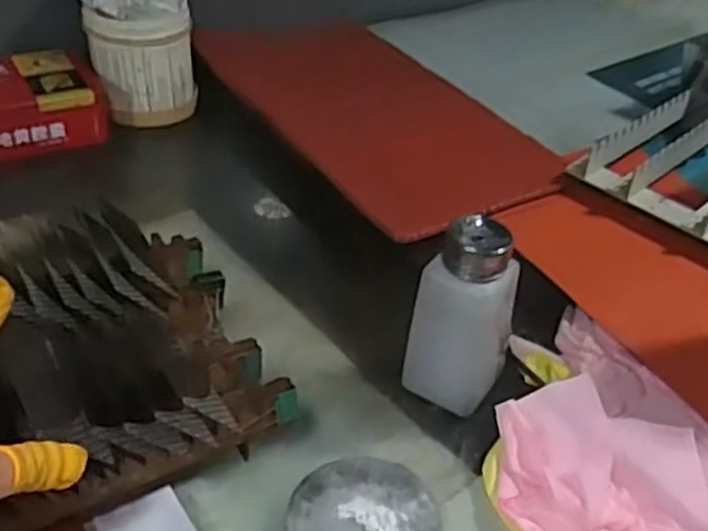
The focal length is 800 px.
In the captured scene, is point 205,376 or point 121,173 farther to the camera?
point 121,173

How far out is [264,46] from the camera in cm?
86.7

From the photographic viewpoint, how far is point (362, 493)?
0.47 m

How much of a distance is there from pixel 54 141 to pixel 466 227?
1.459ft

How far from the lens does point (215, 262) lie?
2.125 ft

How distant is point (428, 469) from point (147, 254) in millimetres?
242

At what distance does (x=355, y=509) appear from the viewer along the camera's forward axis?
0.46 meters

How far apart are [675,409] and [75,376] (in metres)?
0.36

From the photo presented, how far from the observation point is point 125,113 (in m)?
0.80

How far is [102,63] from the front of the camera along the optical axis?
0.79m

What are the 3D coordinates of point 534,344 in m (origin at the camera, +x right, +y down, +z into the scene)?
(0.128, 0.056, 0.562)

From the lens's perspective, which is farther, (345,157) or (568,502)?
(345,157)

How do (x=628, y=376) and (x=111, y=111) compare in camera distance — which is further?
(x=111, y=111)

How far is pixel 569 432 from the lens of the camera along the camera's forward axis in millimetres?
477

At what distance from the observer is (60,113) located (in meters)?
0.74

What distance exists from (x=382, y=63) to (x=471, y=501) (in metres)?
0.52

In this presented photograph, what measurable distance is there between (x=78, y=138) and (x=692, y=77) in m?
0.61

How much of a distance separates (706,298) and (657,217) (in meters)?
0.08

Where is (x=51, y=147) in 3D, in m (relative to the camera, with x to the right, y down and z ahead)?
(-0.271, -0.106, 0.757)

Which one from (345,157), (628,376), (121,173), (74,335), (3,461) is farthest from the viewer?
(121,173)

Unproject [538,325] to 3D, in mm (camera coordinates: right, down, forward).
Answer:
(136, 44, 582)

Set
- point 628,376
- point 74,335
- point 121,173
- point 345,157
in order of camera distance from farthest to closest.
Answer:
point 121,173 → point 345,157 → point 628,376 → point 74,335

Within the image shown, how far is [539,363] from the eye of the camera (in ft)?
1.81
